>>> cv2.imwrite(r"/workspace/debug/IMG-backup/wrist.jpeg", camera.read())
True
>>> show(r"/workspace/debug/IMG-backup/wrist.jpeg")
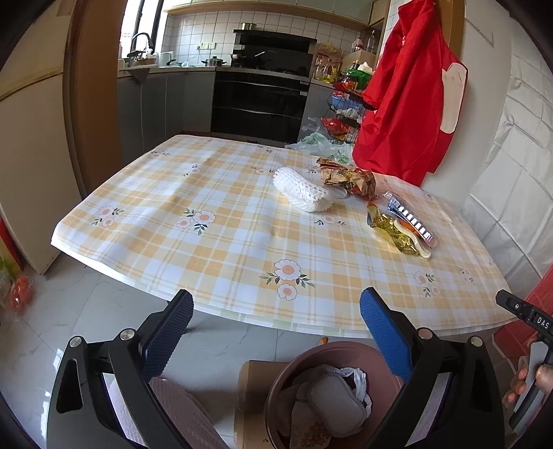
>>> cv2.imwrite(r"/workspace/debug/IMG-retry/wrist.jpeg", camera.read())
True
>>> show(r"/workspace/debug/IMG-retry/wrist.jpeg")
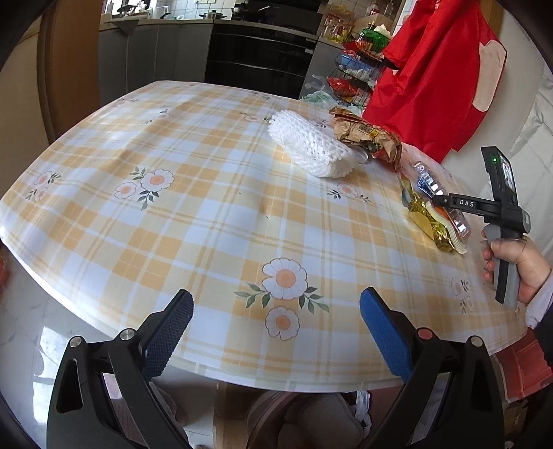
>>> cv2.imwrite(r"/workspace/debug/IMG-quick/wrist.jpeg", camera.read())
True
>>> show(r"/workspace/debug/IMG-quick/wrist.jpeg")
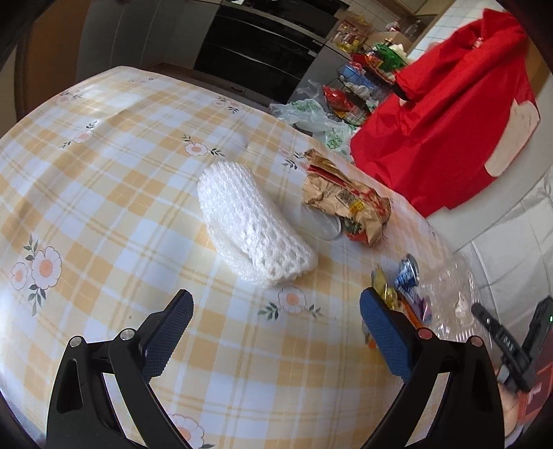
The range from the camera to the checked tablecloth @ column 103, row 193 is 6.3 inches.
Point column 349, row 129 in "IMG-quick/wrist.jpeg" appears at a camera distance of 38.1 inches.
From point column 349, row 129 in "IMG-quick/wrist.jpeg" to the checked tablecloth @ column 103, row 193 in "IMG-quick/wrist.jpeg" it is 43.0 inches.
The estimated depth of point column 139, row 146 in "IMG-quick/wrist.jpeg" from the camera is 8.3 inches.
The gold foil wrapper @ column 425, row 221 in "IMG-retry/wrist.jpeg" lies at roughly 10.1 inches from the camera.
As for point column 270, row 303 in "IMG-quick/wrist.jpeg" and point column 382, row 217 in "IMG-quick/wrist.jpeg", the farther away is point column 382, row 217 in "IMG-quick/wrist.jpeg".
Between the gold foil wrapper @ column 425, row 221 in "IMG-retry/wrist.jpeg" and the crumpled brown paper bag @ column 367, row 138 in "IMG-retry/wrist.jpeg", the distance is 6.4 inches.
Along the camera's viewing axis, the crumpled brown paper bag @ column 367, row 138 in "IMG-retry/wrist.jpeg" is 12.0 inches out.
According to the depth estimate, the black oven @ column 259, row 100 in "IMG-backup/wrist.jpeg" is 69.0 inches from the camera.
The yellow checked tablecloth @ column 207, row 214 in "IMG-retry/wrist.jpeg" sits 7.6 inches from the camera.
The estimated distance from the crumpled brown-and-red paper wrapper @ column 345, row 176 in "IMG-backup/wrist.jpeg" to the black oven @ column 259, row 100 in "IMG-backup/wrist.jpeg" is 67.9 inches.
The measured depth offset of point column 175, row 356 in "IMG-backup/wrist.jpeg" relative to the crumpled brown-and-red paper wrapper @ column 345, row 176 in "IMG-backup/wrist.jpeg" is 3.8 inches.
